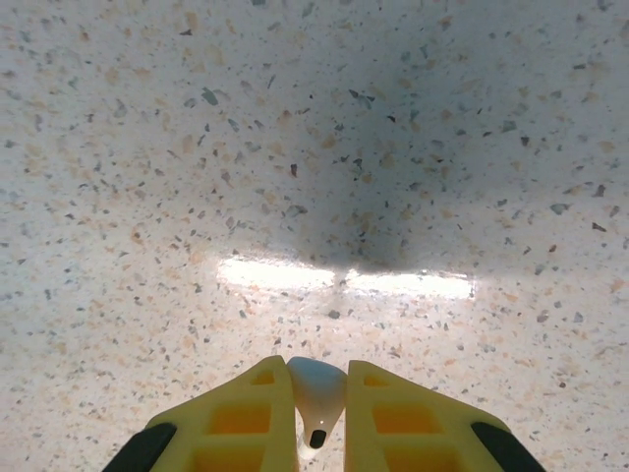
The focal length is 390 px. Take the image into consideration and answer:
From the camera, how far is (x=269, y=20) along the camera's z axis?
0.093 m

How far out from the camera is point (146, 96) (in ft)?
0.344

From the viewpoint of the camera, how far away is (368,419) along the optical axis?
64 mm

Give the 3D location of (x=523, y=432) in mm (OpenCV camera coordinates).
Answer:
(72, 67, 133)

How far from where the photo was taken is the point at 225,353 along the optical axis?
0.451 feet

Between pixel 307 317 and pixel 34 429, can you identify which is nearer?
pixel 307 317

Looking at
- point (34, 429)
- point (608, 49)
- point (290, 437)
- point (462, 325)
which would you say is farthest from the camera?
point (34, 429)

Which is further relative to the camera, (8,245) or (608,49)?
(8,245)

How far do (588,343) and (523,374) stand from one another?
0.069ft

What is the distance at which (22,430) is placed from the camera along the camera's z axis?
17.3 centimetres

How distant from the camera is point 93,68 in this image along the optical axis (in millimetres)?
104

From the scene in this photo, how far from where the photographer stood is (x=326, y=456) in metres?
0.151

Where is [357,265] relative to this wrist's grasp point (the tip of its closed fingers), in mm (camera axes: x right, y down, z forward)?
(11, -27, 23)

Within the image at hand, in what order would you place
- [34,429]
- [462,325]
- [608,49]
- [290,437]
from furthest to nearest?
[34,429]
[462,325]
[608,49]
[290,437]

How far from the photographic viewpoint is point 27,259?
0.438 feet

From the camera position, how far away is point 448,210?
0.106 m

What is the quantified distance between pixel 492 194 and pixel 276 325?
0.078 metres

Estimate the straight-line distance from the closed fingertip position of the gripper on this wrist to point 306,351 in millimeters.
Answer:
39

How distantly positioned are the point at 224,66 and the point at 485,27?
6.4 centimetres

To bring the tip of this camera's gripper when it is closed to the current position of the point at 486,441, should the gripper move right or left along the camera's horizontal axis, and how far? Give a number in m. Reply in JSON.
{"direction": "right", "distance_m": 0.024}

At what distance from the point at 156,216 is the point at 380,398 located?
8.6 cm

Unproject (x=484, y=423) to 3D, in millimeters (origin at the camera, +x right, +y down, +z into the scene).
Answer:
(27, 30, 62)

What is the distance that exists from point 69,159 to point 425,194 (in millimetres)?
106

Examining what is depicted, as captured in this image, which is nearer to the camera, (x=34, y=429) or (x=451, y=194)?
(x=451, y=194)

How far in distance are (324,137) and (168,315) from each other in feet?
0.271

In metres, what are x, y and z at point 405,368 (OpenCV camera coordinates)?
(0.030, 0.043, 0.129)

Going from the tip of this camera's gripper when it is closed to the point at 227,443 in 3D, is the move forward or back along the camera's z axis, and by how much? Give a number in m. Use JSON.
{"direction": "back", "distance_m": 0.035}
